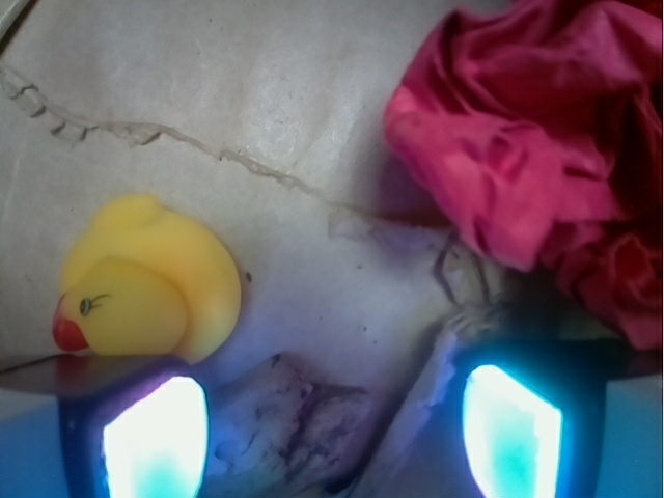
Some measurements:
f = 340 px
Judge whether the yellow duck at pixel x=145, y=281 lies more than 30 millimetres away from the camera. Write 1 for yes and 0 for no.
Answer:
1
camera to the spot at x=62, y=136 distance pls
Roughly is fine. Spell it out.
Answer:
Sixty-two millimetres.
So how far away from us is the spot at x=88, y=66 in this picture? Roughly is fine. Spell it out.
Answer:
Sixty-two millimetres.
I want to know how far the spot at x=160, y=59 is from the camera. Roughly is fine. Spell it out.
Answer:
Sixty-three millimetres.
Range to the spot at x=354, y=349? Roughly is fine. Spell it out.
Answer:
Sixty-nine millimetres.
